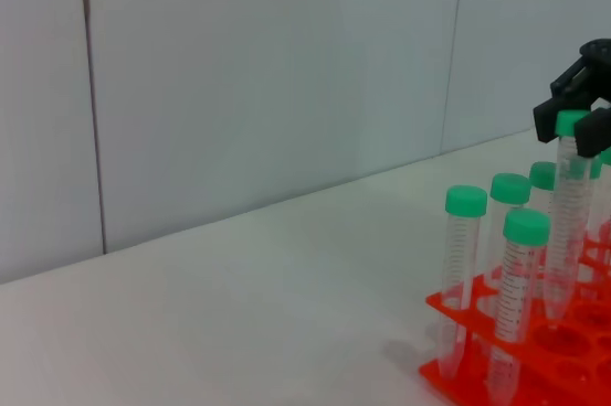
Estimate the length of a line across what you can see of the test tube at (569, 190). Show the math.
Actual size ≈ 11.2 cm
Endpoints: (560, 319), (576, 110)
Size in pixels = √((576 - 560)² + (319 - 110)²) = 210 px
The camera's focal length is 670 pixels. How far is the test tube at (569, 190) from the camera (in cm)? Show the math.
Distance = focal length · actual size / size in pixels = 670 · 11.2 / 210 = 35.7 cm
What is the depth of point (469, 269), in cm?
35.4
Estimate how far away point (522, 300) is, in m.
0.328
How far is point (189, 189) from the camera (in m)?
0.548
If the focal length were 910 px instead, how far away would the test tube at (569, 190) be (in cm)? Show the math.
Distance = focal length · actual size / size in pixels = 910 · 11.2 / 210 = 48.5 cm
